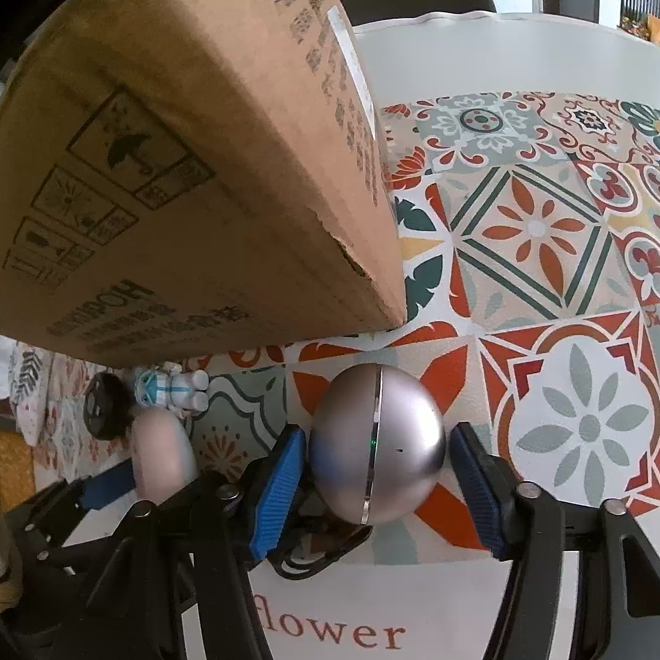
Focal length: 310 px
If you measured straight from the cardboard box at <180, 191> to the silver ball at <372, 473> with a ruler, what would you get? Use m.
roughly 0.098 m
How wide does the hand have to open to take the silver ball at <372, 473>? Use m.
About 0.050 m, judging by the image.
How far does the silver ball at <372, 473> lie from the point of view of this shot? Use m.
Estimated at 0.102 m.
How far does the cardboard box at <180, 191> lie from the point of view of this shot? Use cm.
The depth is 4.1 cm.
